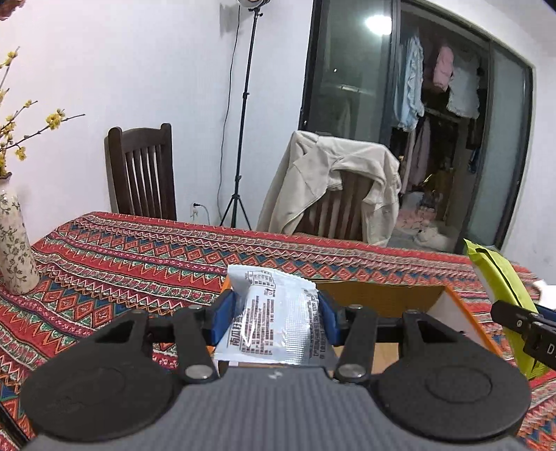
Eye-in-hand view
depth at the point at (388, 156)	104.3 cm
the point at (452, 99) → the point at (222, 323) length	317.0 cm
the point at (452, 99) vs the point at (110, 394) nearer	the point at (110, 394)
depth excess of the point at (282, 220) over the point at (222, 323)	98.3 cm
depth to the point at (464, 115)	224.0 cm
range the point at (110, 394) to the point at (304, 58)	194.9 cm
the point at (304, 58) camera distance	155.5 cm
